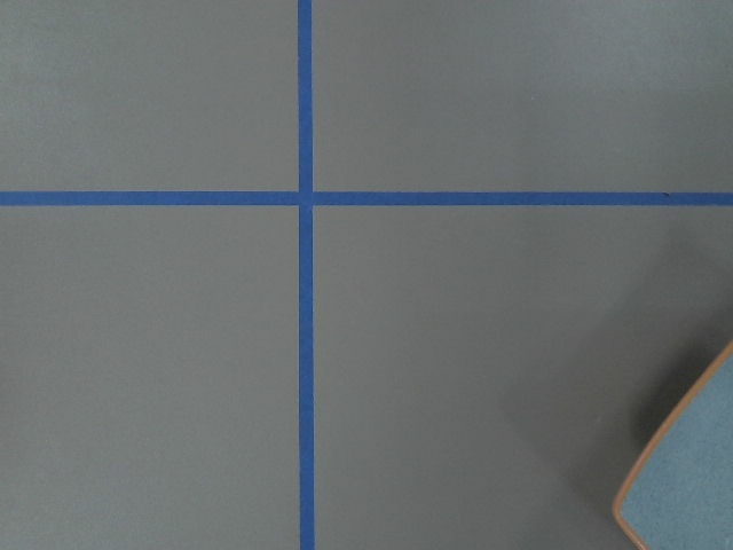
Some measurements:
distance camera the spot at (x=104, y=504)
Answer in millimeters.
359 millimeters
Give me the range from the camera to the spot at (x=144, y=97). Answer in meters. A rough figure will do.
0.38 meters
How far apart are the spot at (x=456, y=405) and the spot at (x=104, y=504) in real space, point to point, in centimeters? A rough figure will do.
25 centimeters
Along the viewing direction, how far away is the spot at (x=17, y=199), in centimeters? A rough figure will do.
37 centimeters
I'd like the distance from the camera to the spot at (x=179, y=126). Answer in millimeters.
377 millimeters
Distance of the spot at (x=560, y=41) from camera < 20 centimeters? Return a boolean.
False
